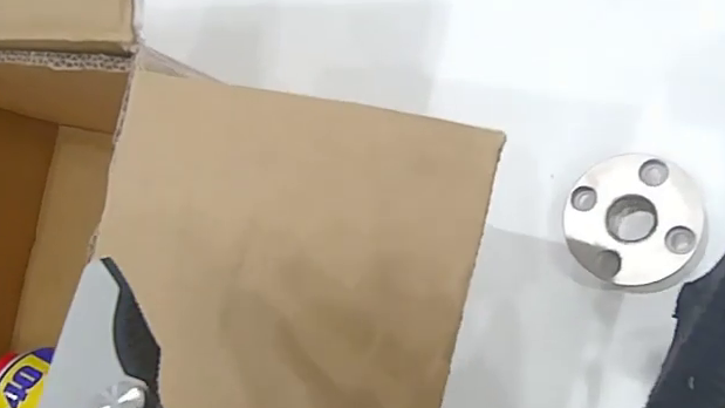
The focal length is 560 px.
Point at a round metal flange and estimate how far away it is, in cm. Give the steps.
Pixel: (631, 217)
Edges: (562, 221), (706, 221)
Size in pixels = 706 - 562 = 144 px
True size ≈ 5.9 cm
Depth = focal length · true size / size in pixels = 560 · 5.9 / 144 = 22.9 cm
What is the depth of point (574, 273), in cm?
26.5
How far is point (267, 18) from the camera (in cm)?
37.2
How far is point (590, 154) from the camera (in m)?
0.267
